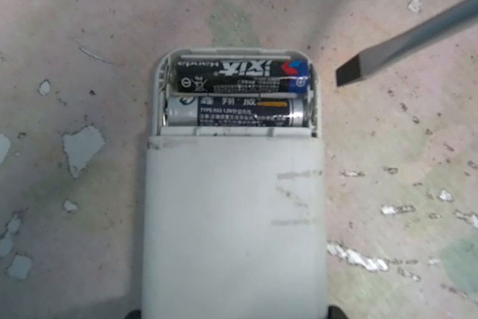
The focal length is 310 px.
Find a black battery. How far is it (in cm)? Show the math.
Location: (236, 76)
Edges: (175, 75), (310, 75)
Size in pixels = 310 - 175 = 135 px
Actual size ≈ 4.2 cm
Depth = focal length × actual size / size in pixels = 310 × 4.2 / 135 = 9.6 cm
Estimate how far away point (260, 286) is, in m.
0.085
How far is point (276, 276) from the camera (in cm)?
8.5
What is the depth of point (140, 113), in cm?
10.9
